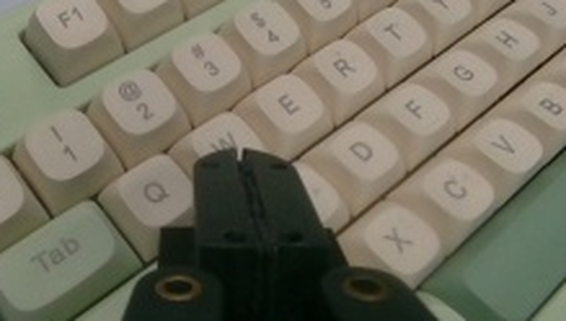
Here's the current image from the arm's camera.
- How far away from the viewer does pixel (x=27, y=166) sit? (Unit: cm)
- 10.8 cm or so.
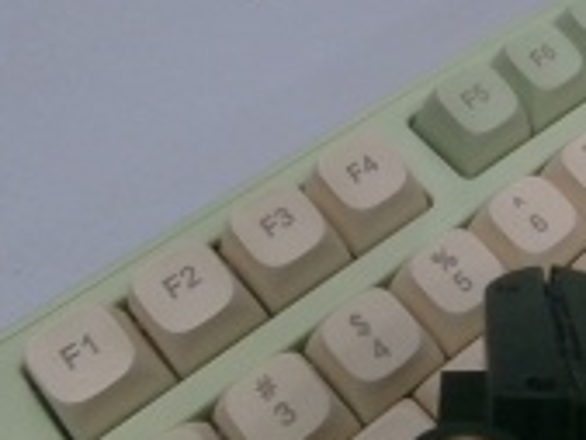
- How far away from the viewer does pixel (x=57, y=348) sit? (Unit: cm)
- 13.0 cm or so.
